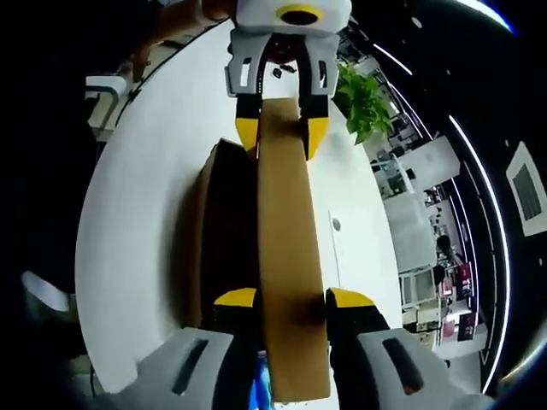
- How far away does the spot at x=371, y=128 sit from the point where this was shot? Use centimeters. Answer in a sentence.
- Relative to the camera, the spot at x=371, y=128 sits at a depth of 61.3 centimeters.
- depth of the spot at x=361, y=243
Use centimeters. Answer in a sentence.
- From the lens, the spot at x=361, y=243 is about 60.3 centimeters away.
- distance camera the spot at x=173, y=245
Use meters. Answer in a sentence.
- In this image, the depth of the spot at x=173, y=245 is roughly 0.229 meters.
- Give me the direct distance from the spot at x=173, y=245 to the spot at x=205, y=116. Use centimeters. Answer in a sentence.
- The distance from the spot at x=173, y=245 to the spot at x=205, y=116 is 29.3 centimeters.
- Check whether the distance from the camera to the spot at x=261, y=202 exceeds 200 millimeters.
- no
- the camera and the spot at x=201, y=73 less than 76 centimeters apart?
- yes
